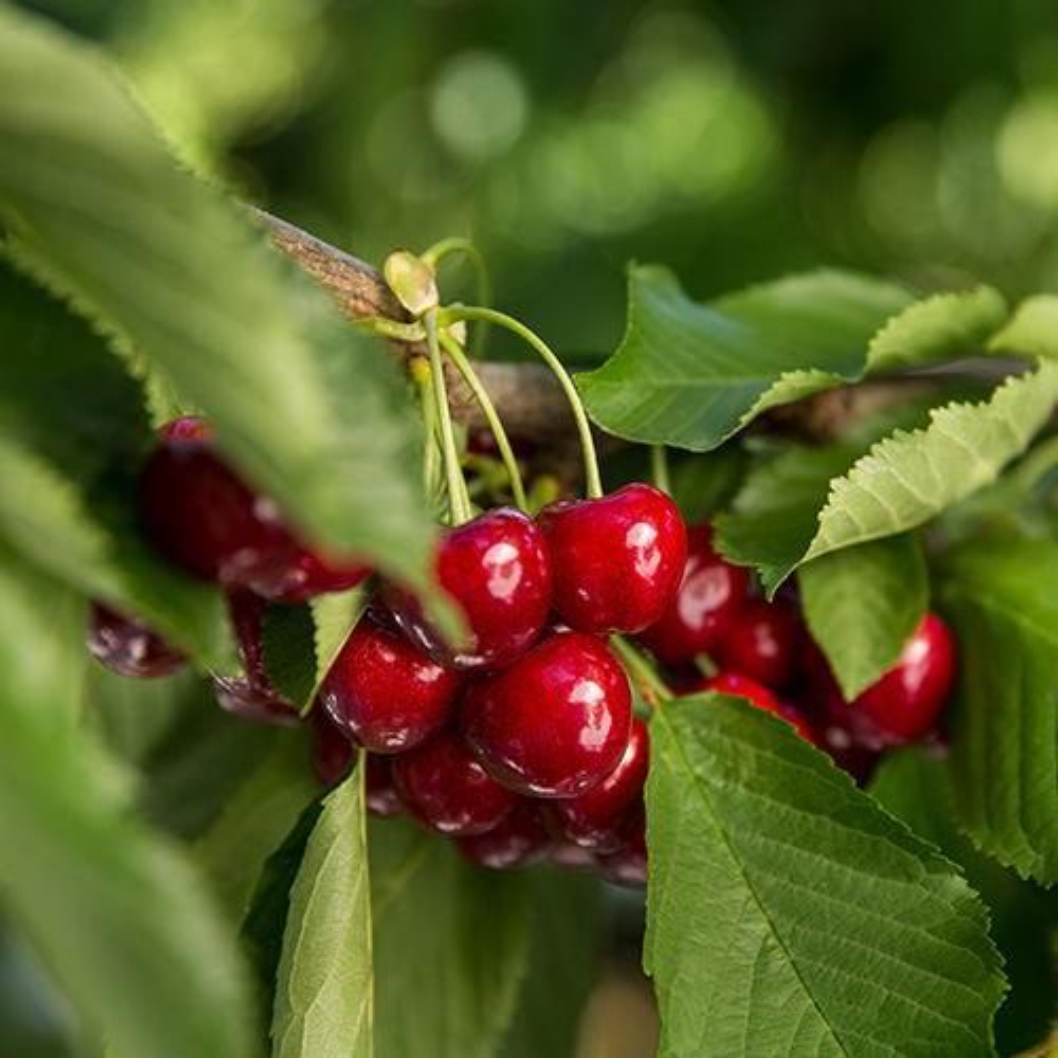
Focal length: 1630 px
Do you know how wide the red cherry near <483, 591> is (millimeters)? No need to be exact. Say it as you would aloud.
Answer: Twenty-six millimetres
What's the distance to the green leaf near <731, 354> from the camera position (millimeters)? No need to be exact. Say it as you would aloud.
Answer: Three hundred fifteen millimetres
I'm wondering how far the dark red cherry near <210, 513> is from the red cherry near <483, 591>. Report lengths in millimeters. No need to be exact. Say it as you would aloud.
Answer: Forty-six millimetres
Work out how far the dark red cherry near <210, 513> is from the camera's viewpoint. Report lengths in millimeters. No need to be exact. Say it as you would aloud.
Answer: Two hundred seventeen millimetres
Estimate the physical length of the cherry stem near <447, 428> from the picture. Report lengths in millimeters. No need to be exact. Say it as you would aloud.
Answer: Thirty-four millimetres
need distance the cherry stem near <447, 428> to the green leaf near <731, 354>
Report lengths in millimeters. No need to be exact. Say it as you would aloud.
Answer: Seventy-nine millimetres
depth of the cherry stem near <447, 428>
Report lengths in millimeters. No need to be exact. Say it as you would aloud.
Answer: Two hundred fifty-nine millimetres
